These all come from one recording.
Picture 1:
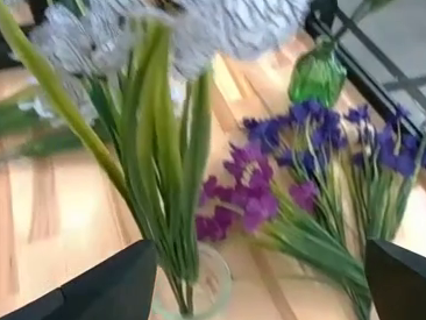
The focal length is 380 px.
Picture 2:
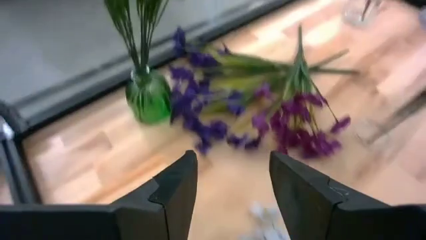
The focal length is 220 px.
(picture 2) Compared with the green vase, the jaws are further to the right in the image.
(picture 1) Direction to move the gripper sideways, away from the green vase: left.
